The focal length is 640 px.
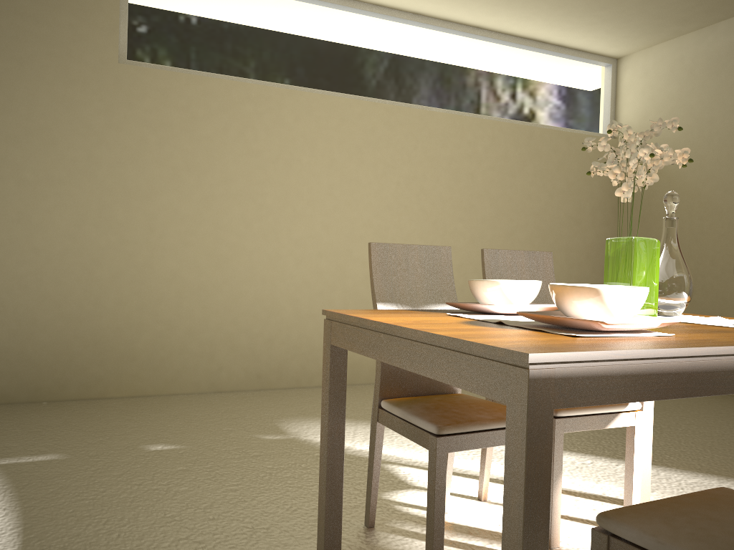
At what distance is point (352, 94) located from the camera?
497 cm

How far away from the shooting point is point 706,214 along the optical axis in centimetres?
521

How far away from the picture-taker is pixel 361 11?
16.4 ft

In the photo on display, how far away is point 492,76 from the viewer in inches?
218

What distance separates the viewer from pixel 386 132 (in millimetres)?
4987

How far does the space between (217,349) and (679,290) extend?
3.20 metres

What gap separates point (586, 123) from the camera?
6.00 meters

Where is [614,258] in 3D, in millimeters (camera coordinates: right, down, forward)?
(744, -51, 1911)

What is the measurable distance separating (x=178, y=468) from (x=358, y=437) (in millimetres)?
995

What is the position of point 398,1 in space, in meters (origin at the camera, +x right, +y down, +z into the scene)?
(0.25, -2.13, 4.95)

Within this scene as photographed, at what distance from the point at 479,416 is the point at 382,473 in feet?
3.43

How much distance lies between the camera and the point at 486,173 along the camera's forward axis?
5394 mm

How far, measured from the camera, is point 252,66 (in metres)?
4.64

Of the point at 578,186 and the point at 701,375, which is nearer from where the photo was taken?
the point at 701,375

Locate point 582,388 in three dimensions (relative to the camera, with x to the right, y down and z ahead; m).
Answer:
(0.39, 0.21, 1.16)

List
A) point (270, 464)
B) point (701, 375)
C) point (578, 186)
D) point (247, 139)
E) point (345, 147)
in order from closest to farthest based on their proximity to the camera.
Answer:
1. point (701, 375)
2. point (270, 464)
3. point (247, 139)
4. point (345, 147)
5. point (578, 186)

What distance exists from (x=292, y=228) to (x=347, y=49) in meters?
1.50

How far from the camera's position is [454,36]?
17.6ft

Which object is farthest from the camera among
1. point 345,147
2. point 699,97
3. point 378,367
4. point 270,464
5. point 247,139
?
point 699,97

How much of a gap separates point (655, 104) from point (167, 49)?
4.17 meters

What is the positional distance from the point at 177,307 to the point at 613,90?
452 cm

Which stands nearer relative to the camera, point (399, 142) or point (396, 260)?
point (396, 260)
